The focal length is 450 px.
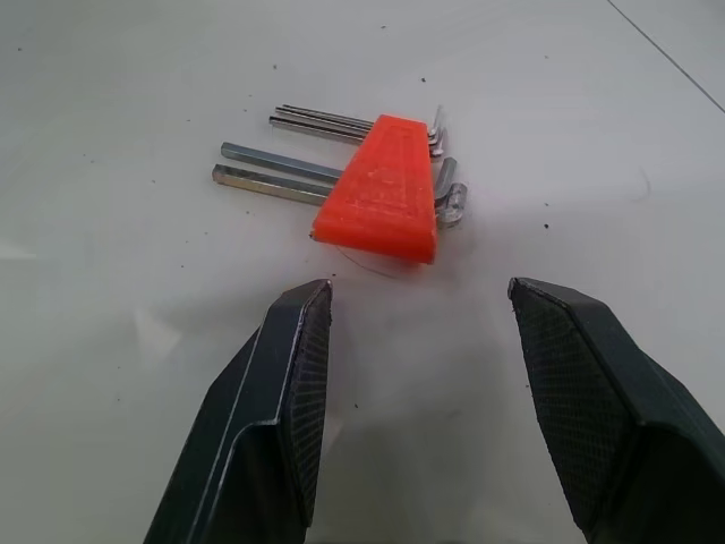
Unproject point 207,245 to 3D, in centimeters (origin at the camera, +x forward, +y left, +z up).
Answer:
(11.0, 3.7, 0.6)

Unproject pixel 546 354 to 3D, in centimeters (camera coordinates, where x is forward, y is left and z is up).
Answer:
(8.3, -3.5, -1.5)

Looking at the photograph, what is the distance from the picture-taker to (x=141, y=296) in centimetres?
10.2

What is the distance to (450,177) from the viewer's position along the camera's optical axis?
0.129 metres

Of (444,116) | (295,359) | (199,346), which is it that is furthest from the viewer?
(444,116)

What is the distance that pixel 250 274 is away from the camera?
0.107 metres

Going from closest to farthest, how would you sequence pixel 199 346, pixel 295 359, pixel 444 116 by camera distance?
pixel 295 359 < pixel 199 346 < pixel 444 116

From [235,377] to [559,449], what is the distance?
0.056 metres

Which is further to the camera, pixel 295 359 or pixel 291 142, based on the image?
pixel 291 142

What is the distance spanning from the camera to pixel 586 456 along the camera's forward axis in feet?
0.224

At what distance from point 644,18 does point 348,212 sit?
192 millimetres

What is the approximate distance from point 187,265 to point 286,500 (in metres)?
0.061

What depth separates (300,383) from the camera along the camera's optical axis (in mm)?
68

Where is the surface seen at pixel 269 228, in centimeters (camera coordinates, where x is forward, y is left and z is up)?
(11.5, 2.3, 1.1)

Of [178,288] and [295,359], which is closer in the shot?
[295,359]

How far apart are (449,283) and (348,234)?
0.092 feet

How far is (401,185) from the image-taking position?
110 mm

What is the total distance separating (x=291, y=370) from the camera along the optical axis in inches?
2.60

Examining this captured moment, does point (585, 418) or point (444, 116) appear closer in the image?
point (585, 418)

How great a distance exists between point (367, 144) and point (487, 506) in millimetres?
88

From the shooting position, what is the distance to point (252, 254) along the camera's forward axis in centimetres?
11.0

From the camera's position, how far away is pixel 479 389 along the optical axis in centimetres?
9.5

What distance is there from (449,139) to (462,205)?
26mm
